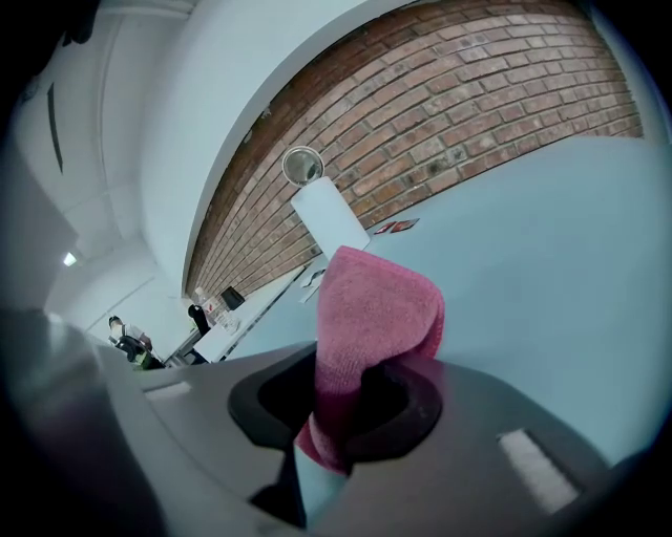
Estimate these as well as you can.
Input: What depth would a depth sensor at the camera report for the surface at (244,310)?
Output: 73.1 centimeters
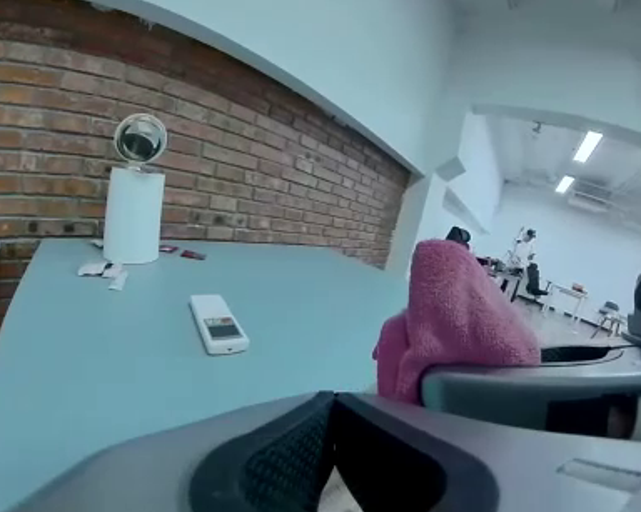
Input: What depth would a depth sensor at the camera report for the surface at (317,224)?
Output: 133.3 centimeters
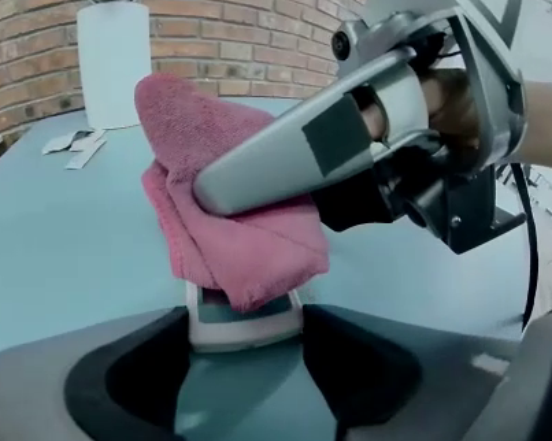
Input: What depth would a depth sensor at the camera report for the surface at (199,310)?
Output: 7.3 centimeters
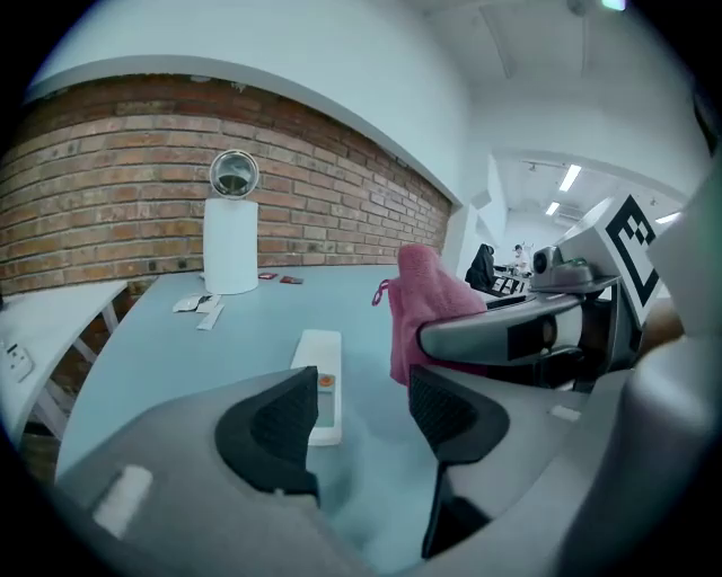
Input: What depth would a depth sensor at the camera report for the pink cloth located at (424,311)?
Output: 11.1 centimeters
